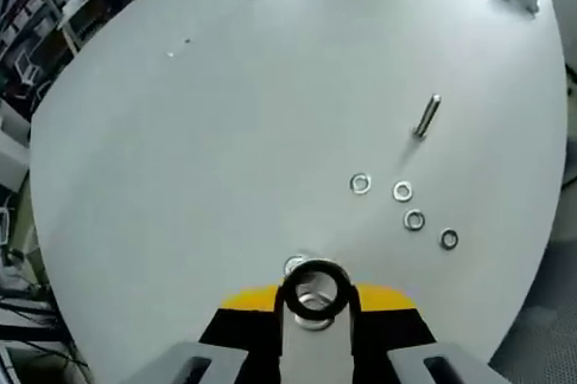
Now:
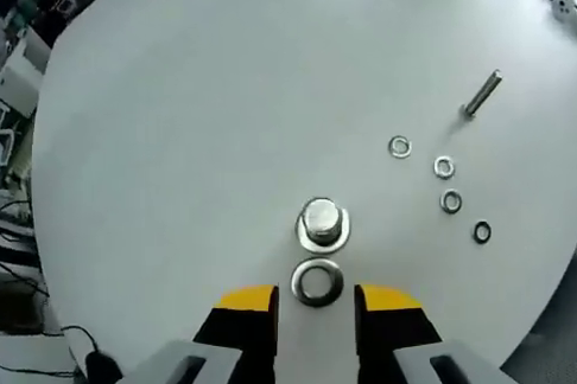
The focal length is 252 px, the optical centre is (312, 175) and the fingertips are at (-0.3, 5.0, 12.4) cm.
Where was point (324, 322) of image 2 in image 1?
[325, 340]
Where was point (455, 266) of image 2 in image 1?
[429, 274]
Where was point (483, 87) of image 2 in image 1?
[427, 109]
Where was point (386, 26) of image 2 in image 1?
[333, 63]
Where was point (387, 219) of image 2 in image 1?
[359, 249]
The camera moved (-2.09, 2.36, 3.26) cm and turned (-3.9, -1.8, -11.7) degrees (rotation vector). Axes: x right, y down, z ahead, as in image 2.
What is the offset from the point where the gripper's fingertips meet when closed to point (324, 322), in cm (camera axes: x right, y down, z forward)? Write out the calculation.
In image 1: (325, 340)
Lens distortion: too large to triangulate
Estimated depth ~ 15.6 cm
Right of the camera ~ 0.8 cm
Down from the camera ~ 10.5 cm
From the fingertips = (right, down, depth) - fingertips = (0.8, 10.5, 15.6) - (-0.3, 5.0, 12.4) = (1.1, 5.5, 3.2) cm
Would the fingertips close on that exact spot? no
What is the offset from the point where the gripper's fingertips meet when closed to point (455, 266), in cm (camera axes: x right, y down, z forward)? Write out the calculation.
In image 1: (429, 274)
Lens distortion: too large to triangulate
Estimated depth ~ 16.1 cm
Right of the camera ~ 10.9 cm
Down from the camera ~ 6.9 cm
From the fingertips = (right, down, depth) - fingertips = (10.9, 6.9, 16.1) - (-0.3, 5.0, 12.4) = (11.2, 1.9, 3.7) cm
Would the fingertips close on that exact spot? no
